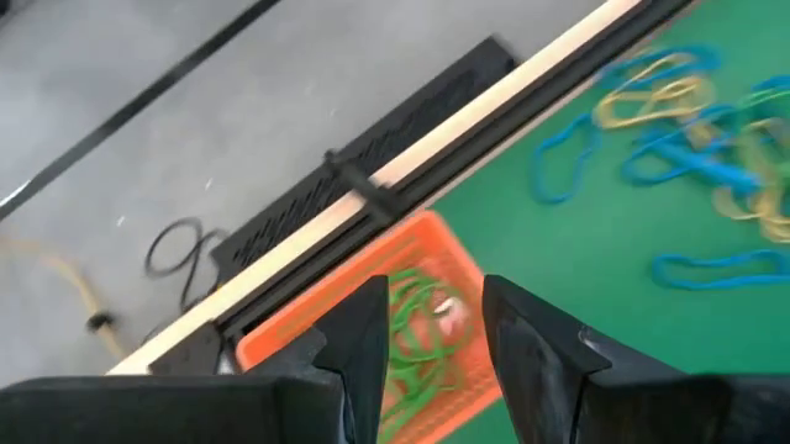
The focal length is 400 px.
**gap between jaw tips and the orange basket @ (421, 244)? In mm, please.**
The fingertips are 166 mm from the orange basket @ (421, 244).

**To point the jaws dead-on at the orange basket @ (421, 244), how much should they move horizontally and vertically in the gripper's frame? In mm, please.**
The in-plane displacement from the gripper axis to the orange basket @ (421, 244) amounts to 5 mm right and 51 mm down.

